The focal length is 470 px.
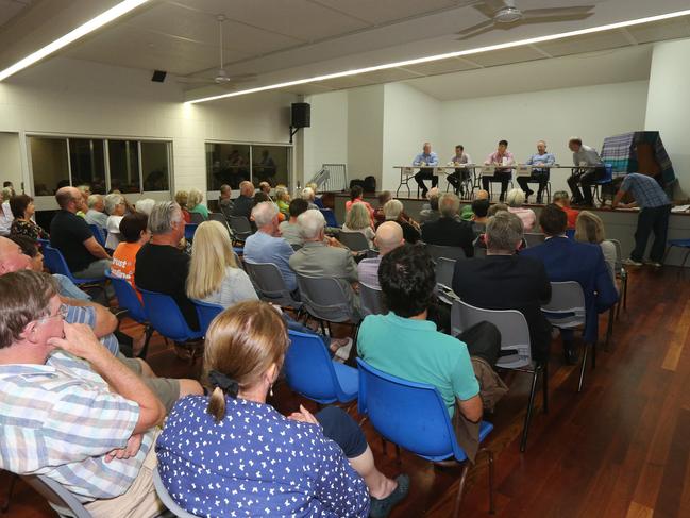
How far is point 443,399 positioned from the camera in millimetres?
1739

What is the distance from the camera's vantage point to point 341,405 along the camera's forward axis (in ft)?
9.81

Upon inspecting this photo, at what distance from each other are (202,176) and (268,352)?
33.5 feet

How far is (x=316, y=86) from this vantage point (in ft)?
33.0

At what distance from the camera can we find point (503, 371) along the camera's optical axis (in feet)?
10.9

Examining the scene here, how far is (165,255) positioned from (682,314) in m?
5.04

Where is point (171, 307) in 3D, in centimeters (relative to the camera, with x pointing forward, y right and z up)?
(292, -107, -30)

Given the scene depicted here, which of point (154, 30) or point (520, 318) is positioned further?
point (154, 30)

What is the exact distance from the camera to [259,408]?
1.13 m

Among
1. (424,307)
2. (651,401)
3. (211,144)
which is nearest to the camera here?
(424,307)

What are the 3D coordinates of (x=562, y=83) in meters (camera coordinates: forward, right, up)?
(12.80, 5.91, 4.76)

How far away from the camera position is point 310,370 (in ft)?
7.22

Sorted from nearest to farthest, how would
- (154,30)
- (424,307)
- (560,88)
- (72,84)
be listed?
(424,307)
(154,30)
(72,84)
(560,88)

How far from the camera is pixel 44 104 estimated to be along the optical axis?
323 inches

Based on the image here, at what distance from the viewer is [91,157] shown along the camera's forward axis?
354 inches

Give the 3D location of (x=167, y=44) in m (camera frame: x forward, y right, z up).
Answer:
(7.30, -2.75, 3.32)

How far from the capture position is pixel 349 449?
1715 millimetres

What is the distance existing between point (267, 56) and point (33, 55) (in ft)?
11.0

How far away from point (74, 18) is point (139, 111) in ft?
16.9

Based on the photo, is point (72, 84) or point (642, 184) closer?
point (642, 184)

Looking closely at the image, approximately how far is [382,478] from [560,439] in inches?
50.0

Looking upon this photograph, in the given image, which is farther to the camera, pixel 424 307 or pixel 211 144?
pixel 211 144

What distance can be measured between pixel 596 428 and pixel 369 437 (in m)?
1.35
